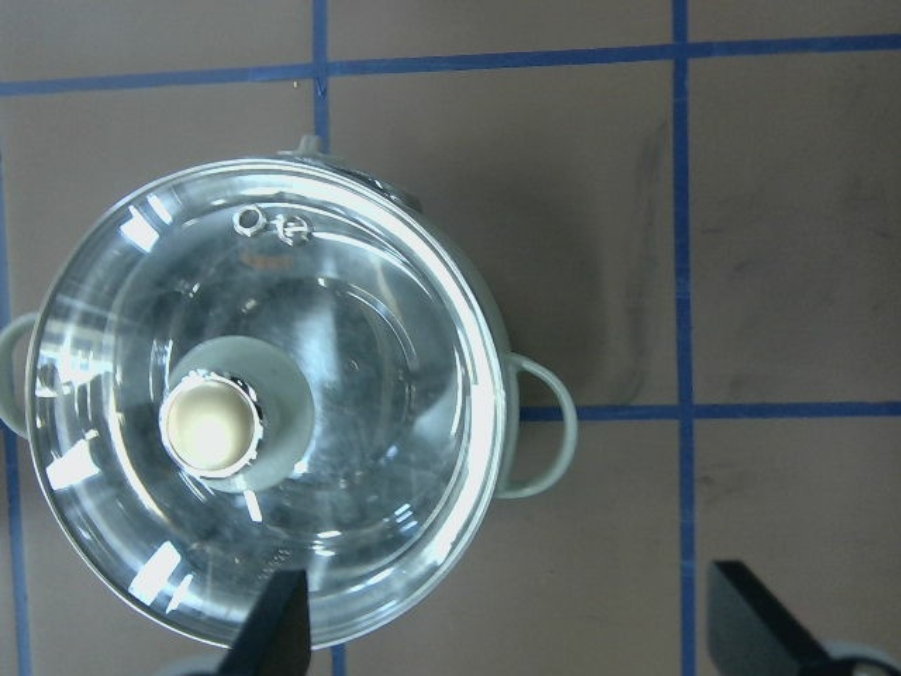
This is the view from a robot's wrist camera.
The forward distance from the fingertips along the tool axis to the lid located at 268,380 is 4.8 inches.
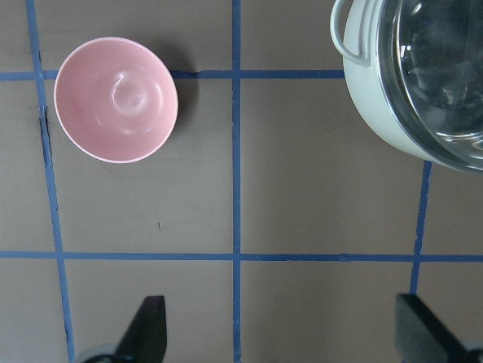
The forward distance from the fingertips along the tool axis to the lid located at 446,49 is 10.1 inches.
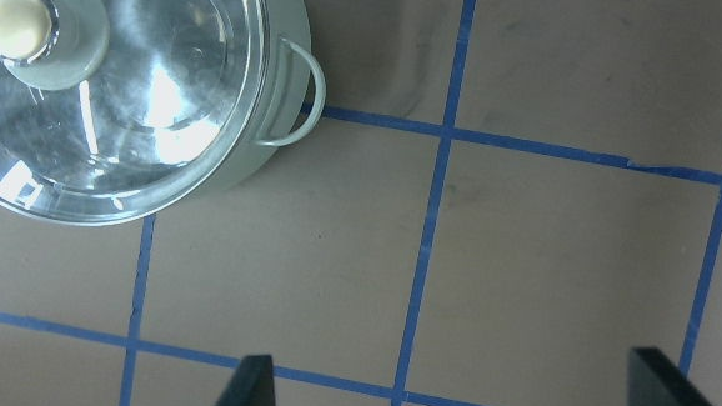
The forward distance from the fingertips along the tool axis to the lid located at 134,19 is 9.1 inches.
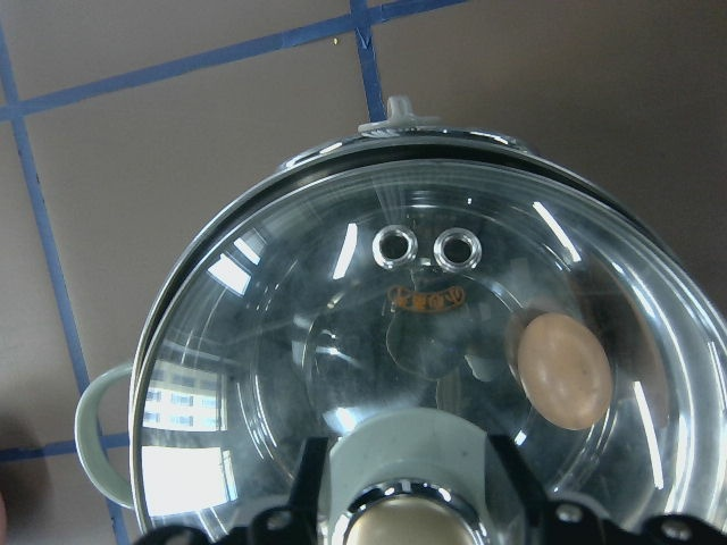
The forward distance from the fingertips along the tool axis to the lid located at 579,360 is 3.5 inches.
